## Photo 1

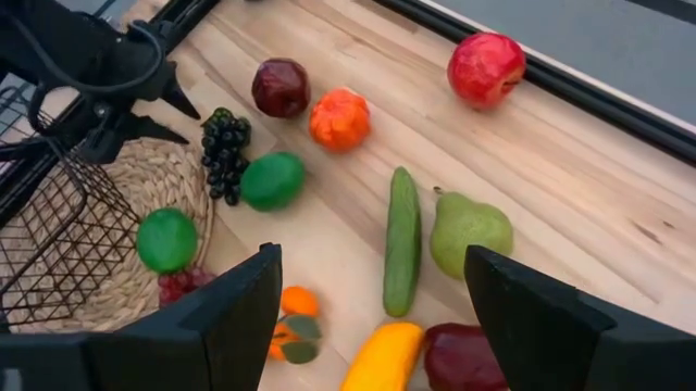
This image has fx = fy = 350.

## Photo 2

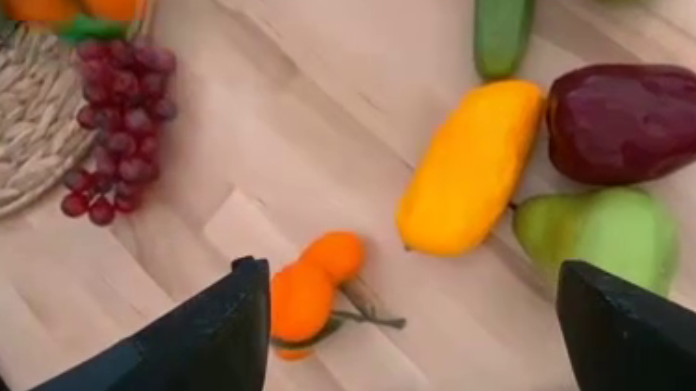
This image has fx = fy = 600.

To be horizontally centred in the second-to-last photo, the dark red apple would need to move left.
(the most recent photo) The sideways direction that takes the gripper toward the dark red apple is right.
